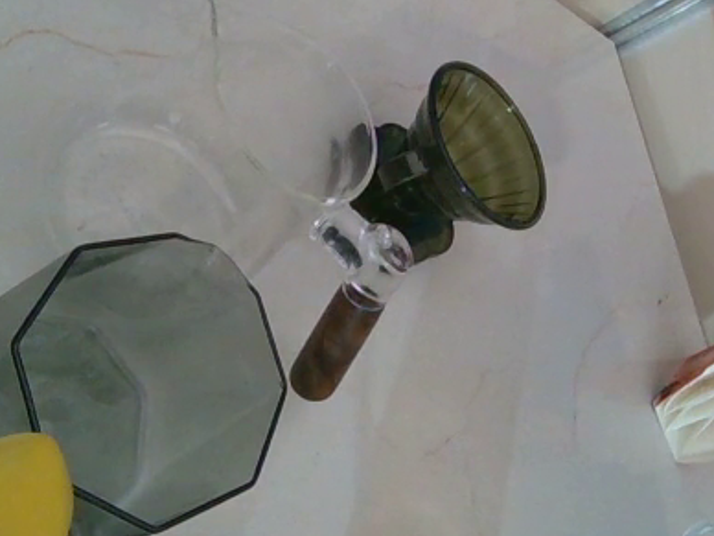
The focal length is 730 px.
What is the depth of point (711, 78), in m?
0.88
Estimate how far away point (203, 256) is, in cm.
23.3
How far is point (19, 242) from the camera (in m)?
0.28
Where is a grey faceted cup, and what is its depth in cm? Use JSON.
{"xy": [122, 378], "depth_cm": 29.0}
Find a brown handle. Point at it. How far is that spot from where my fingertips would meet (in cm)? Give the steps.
Where the fingertips would meet: pixel (428, 471), depth: about 9.4 cm
Brown handle: pixel (333, 341), depth: about 29.4 cm
Ahead = object depth - fingertip depth = 29.4 - 9.4 = 20.0 cm
Right of the fingertips: about -3.5 cm
Down from the fingertips: about 2.2 cm
Straight-line distance = sqrt(ahead^2 + right^2 + down^2) = sqrt(20.0^2 + (-3.5)^2 + 2.2^2) = 20.4 cm
